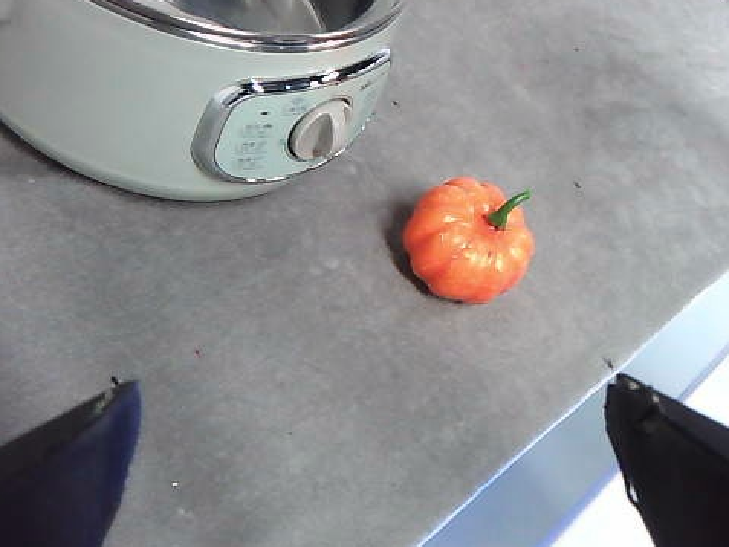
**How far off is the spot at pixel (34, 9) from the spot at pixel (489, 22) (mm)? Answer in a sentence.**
The spot at pixel (489, 22) and the spot at pixel (34, 9) sit about 441 mm from each other.

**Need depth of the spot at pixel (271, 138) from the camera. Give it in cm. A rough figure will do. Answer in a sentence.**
The spot at pixel (271, 138) lies at roughly 36 cm from the camera.

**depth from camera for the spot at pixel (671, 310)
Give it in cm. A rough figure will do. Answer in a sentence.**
The depth of the spot at pixel (671, 310) is 53 cm.

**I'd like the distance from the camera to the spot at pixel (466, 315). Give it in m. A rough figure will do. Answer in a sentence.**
The distance between the lens and the spot at pixel (466, 315) is 0.45 m.

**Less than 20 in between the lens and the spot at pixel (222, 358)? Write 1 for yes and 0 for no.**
1

